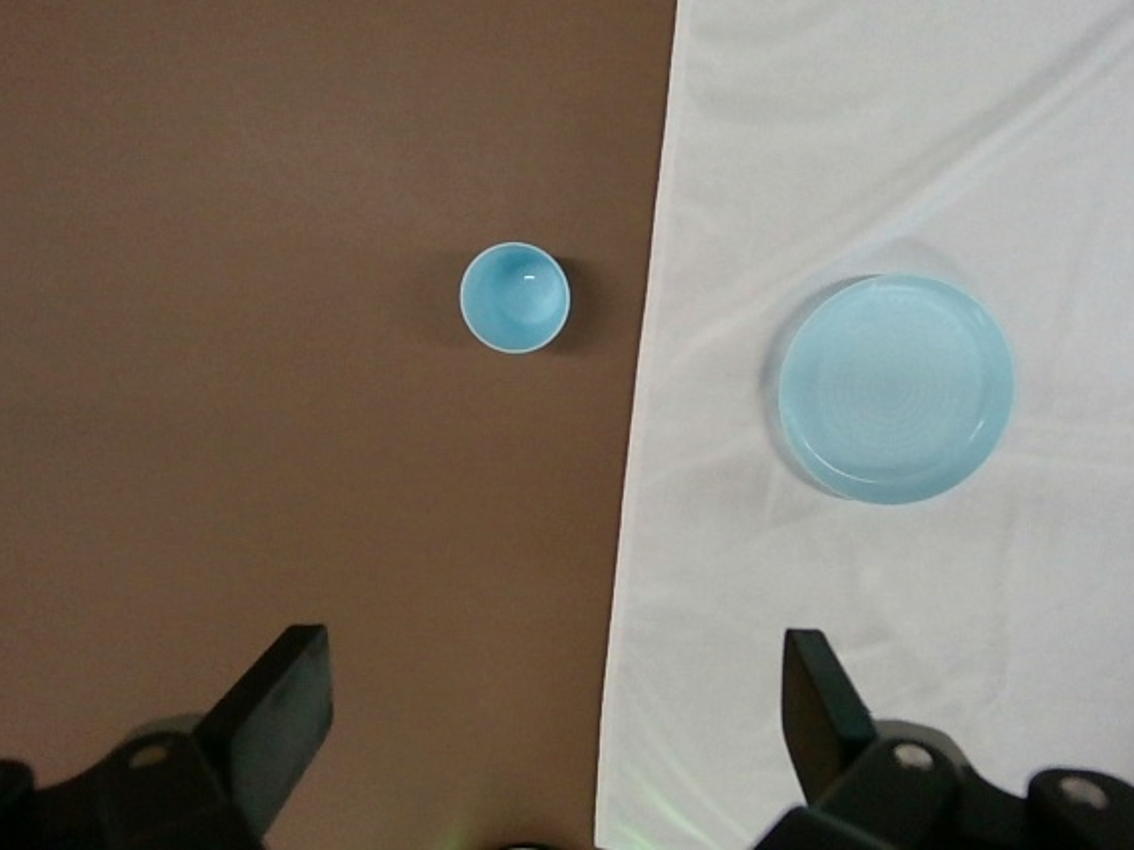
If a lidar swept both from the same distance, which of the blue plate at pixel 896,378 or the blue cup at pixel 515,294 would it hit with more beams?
the blue plate
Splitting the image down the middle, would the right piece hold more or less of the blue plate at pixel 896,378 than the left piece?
more
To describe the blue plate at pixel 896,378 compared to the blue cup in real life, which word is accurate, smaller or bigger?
bigger
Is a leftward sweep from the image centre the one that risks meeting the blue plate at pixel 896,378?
no
